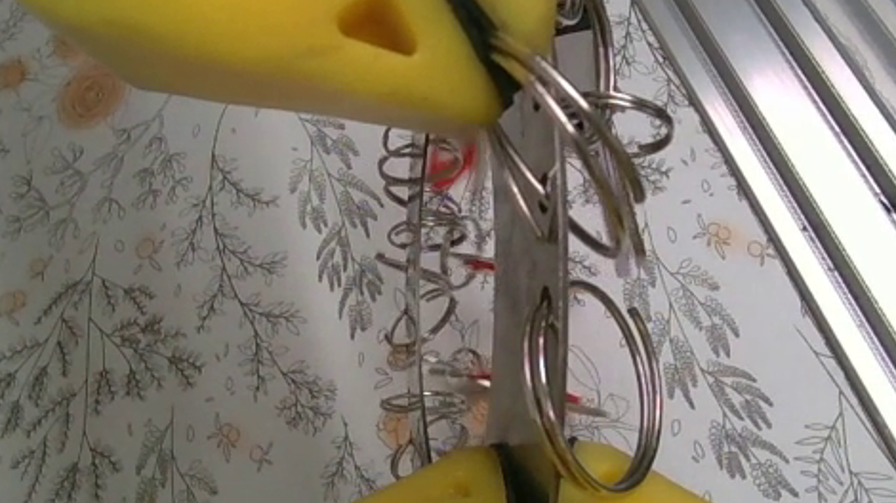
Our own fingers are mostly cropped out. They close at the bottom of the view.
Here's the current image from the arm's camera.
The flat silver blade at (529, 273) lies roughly 2.9 centimeters from the fingertips.
